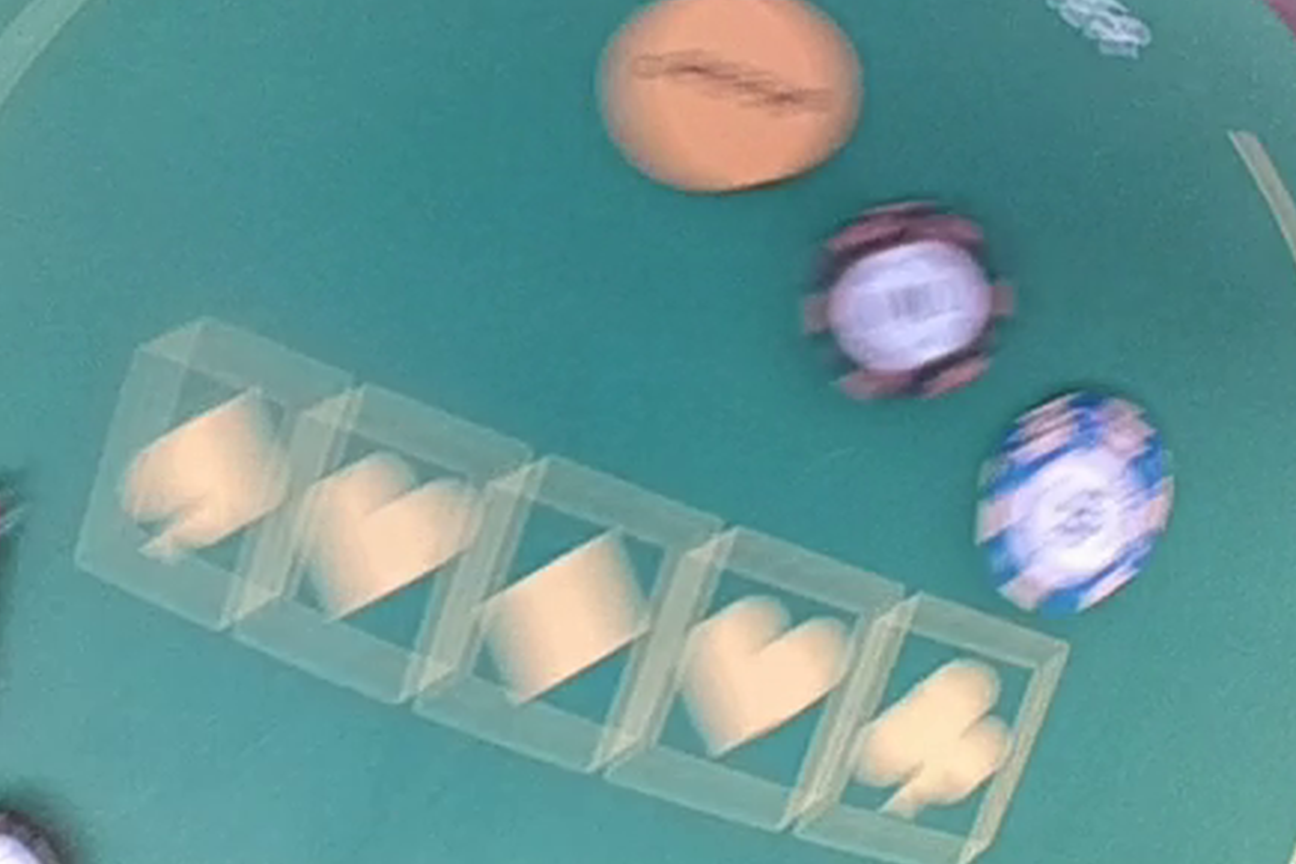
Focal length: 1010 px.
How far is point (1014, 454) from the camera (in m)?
0.227
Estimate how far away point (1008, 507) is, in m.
0.224
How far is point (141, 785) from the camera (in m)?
0.209
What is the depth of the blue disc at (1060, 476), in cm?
23.6
